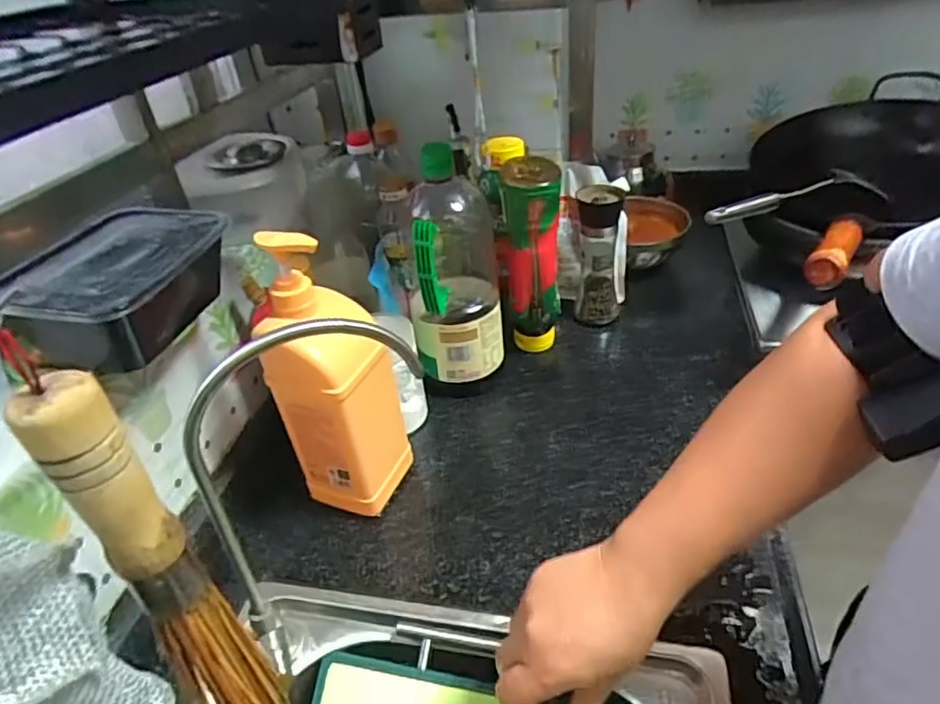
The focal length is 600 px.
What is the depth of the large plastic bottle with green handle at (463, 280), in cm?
68.5
